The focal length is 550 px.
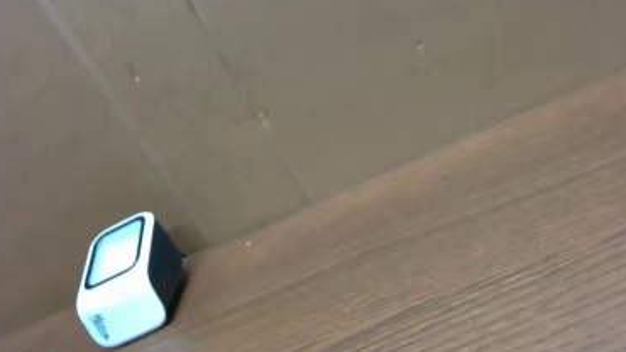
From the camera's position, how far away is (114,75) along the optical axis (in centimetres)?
63.4

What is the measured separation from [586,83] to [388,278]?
0.318 metres

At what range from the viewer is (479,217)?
0.463 m

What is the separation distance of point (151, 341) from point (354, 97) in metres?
0.336

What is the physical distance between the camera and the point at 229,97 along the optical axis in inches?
24.77

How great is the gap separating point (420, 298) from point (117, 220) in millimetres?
457

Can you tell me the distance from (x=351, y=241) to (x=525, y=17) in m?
0.290

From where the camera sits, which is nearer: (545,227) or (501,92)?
(545,227)

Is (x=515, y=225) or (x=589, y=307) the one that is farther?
(x=515, y=225)

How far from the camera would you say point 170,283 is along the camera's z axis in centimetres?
61.9

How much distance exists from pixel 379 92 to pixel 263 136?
0.475 ft

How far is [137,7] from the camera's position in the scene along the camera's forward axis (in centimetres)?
59.7

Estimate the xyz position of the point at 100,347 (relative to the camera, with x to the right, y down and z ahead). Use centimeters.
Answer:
(-23.4, 19.1, 61.9)

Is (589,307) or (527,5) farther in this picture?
(527,5)

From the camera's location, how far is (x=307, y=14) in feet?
1.899

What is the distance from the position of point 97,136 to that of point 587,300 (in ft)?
1.844

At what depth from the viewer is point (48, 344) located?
70.7cm

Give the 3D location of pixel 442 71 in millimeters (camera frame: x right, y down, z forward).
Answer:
(140, -112, 586)

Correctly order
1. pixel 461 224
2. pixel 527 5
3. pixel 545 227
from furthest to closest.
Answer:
pixel 527 5
pixel 461 224
pixel 545 227

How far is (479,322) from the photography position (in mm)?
356

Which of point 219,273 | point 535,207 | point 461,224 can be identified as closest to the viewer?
point 535,207

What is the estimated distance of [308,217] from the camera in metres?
0.643

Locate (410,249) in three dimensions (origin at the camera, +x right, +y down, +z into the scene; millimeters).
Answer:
(86, 65, 475)
